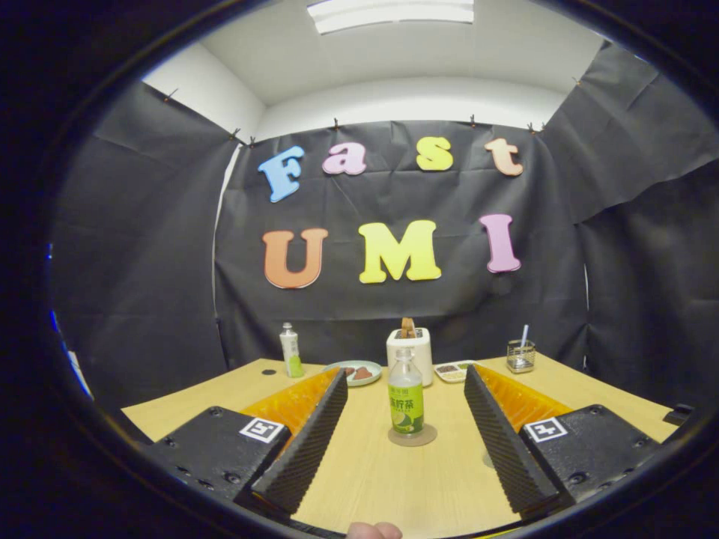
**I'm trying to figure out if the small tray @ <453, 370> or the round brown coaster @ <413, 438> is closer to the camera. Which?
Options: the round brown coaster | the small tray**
the round brown coaster

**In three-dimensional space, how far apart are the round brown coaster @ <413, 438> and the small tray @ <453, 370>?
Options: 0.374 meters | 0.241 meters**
0.374 meters

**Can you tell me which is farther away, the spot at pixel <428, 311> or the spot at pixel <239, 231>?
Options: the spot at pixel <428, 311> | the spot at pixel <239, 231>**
the spot at pixel <239, 231>

